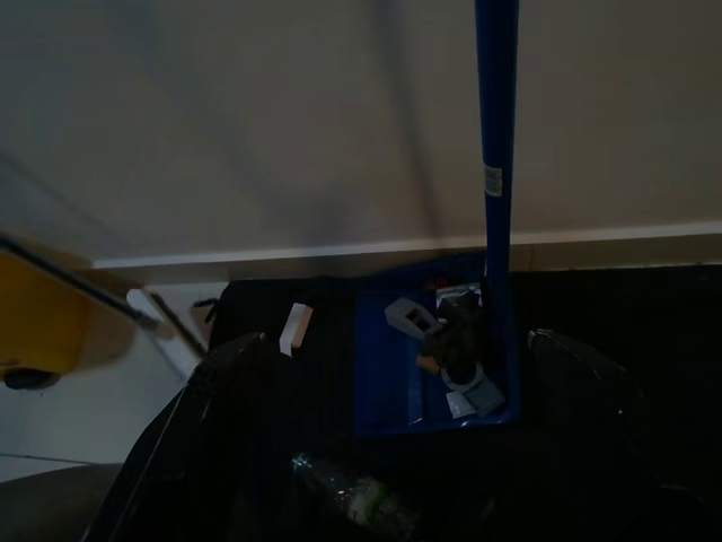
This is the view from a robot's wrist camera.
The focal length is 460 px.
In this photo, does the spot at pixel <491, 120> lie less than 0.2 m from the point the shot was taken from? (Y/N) N.
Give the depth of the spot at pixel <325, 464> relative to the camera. 70 cm.
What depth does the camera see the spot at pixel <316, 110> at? 46 cm.
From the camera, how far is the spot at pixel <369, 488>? 65 cm.
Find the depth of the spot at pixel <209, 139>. 52 cm.
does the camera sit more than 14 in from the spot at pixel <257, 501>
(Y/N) Y.
